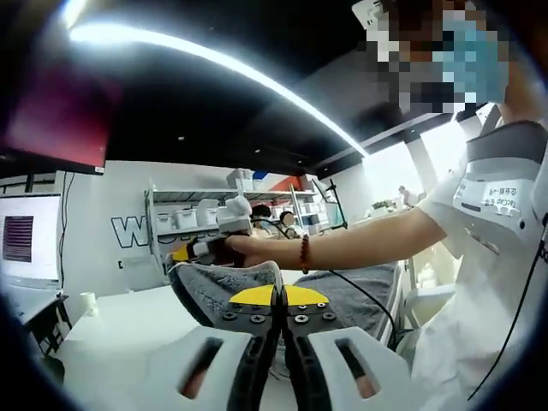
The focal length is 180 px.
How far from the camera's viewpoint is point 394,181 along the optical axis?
491.2 centimetres

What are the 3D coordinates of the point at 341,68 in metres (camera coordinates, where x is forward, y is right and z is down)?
(2.004, 0.954, -2.026)

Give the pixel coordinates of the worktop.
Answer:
(128, 321)

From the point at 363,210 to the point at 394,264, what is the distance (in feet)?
18.814

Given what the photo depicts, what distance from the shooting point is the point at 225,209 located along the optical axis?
1.181 feet

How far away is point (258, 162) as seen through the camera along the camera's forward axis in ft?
13.405

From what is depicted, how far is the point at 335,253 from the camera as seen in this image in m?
0.265

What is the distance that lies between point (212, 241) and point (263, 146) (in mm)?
3519

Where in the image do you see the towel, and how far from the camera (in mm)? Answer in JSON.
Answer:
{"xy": [342, 295], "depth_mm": 352}

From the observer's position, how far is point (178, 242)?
100.26 inches

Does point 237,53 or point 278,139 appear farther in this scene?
point 278,139

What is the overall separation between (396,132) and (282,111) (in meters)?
3.617

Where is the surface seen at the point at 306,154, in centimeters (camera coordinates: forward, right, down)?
(449.5, 76.8, -130.2)

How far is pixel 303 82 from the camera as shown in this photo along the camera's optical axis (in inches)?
88.33

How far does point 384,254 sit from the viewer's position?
236 mm

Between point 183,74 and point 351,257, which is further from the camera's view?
point 183,74

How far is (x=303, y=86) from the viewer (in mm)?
2342

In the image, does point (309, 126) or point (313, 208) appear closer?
point (309, 126)

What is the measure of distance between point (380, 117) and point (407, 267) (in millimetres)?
4284
